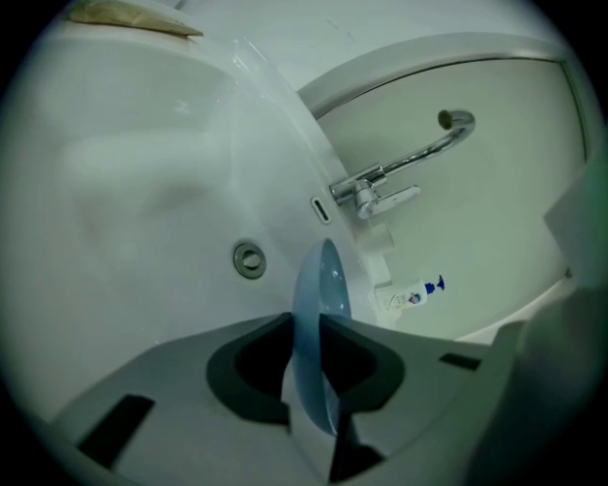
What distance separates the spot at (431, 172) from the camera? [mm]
358 mm from the camera.
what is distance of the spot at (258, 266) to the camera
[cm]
Roughly 24.8 cm from the viewpoint.
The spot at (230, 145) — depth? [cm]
Estimated at 21.6 cm.
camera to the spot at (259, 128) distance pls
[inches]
That's 8.0 in.
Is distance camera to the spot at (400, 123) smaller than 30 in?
yep
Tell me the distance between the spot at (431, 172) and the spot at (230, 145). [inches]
About 22.2 in apart.
